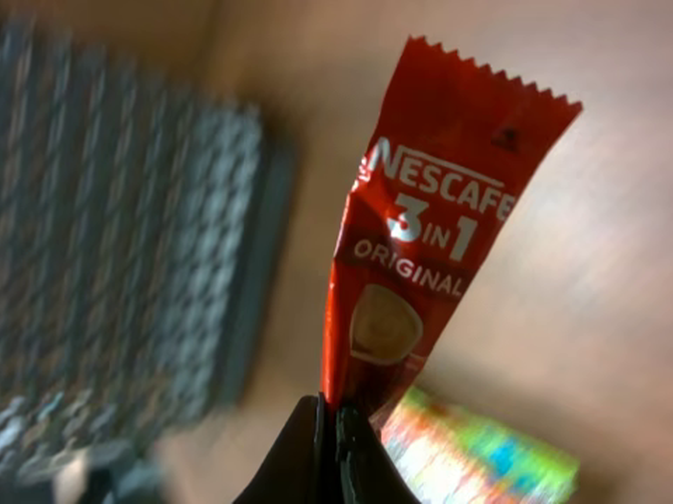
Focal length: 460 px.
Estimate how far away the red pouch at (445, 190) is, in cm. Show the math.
Physical size ≈ 6.2 cm
Edges: (356, 404), (494, 74)
Apparent size = √((494 - 356)² + (404 - 74)²) = 358 px
Depth = focal length · physical size / apparent size = 460 · 6.2 / 358 = 8.0 cm
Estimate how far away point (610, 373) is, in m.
0.203
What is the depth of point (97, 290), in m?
0.363
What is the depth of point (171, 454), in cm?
62.7
